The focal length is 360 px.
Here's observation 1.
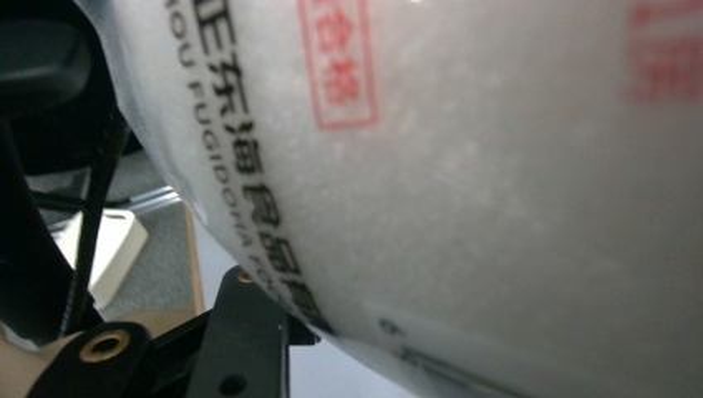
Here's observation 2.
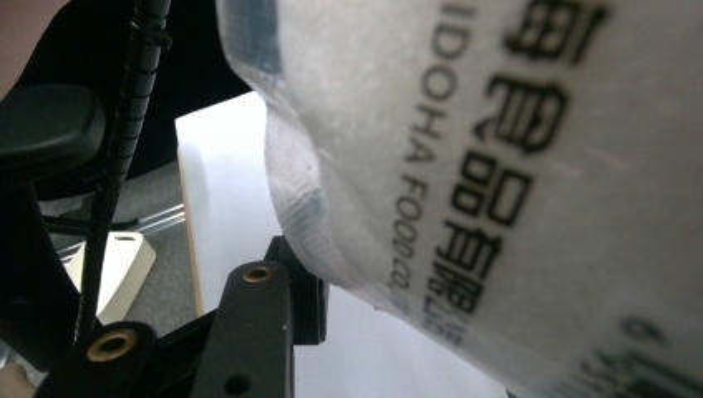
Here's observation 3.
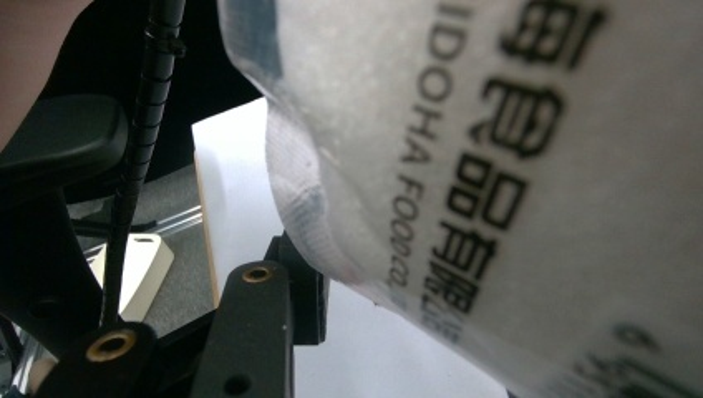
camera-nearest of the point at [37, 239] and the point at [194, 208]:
the point at [37, 239]
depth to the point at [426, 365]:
17.9 cm
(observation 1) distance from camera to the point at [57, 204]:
108.1 cm
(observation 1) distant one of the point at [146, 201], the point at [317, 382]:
the point at [146, 201]
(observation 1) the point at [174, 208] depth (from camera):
114.0 cm
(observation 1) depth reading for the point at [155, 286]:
96.5 cm
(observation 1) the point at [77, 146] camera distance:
111.6 cm
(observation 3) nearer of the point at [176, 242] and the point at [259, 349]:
the point at [259, 349]
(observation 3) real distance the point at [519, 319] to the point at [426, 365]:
13.4 cm
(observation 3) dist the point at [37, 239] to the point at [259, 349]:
28.1 cm
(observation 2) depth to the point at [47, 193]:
114.6 cm
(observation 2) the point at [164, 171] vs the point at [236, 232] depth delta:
111.3 cm
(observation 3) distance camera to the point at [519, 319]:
6.1 cm
